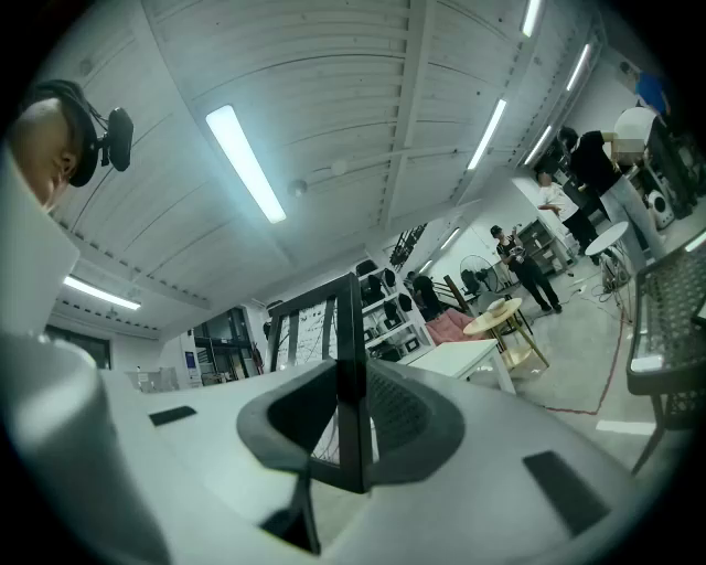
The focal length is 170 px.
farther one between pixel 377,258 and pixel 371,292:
Pixel 377,258.
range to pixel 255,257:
2.42 metres.
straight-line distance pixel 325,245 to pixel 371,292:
1.31 metres.
